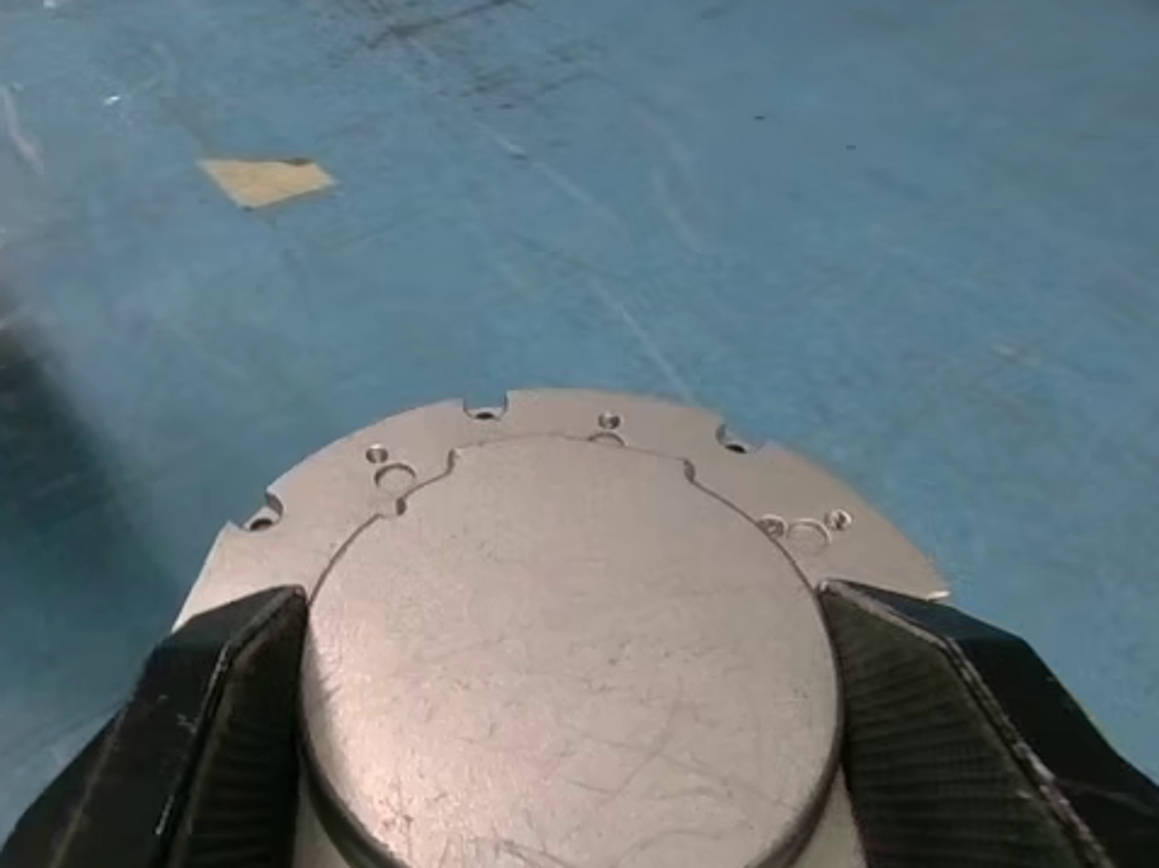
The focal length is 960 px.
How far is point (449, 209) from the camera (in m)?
0.231
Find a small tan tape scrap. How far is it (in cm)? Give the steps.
Location: (255, 183)
Edges: (219, 184), (333, 181)
Size in pixels = √((333 − 219)² + (184 − 181)²) = 114 px
True size ≈ 2.9 cm
Depth = focal length × true size / size in pixels = 960 × 2.9 / 114 = 24.4 cm
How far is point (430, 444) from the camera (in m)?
0.120
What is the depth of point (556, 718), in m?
0.089
